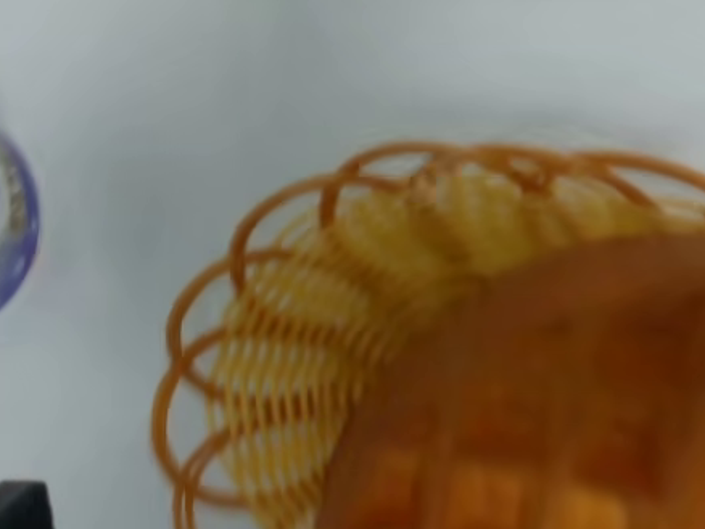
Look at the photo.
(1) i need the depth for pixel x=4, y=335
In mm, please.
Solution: 310
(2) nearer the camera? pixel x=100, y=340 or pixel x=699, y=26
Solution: pixel x=699, y=26
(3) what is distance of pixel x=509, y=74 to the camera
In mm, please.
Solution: 263
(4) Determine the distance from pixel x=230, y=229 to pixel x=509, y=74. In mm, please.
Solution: 91
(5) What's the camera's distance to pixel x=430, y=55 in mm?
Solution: 271
